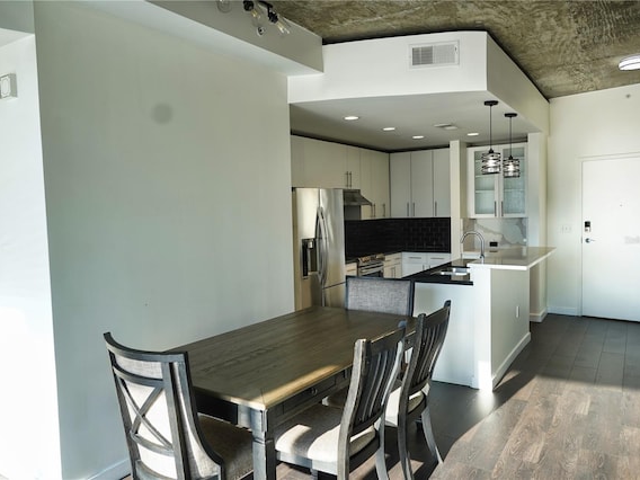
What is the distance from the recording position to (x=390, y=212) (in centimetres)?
754

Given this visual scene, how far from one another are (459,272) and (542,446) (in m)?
1.84

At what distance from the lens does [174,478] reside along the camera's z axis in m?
1.92

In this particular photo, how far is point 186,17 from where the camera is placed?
9.11 ft

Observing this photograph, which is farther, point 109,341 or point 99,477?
point 99,477

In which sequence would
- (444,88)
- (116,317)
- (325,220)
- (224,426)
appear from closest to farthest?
(224,426) < (116,317) < (444,88) < (325,220)

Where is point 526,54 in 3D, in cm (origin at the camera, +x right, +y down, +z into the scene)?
(181, -163, 449)

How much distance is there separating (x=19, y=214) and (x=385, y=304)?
88.2 inches

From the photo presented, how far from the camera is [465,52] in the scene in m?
3.72

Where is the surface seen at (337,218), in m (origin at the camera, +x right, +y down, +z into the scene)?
(0.18, -0.22, 5.16)

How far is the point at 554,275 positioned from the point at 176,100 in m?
5.41

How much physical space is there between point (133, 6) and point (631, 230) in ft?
19.4

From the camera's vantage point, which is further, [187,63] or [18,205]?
[187,63]

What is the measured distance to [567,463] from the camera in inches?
112

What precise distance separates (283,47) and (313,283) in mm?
2225

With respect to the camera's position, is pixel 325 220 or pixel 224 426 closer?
pixel 224 426

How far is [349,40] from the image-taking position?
3.94 m

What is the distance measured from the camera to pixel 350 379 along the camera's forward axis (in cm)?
218

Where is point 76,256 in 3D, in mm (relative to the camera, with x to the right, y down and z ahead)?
(-1239, 83, 2523)

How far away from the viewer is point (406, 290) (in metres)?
3.35

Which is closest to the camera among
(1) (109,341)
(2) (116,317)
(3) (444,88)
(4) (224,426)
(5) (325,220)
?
(1) (109,341)

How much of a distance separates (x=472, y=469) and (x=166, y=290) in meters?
2.02

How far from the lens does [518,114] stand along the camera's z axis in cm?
488
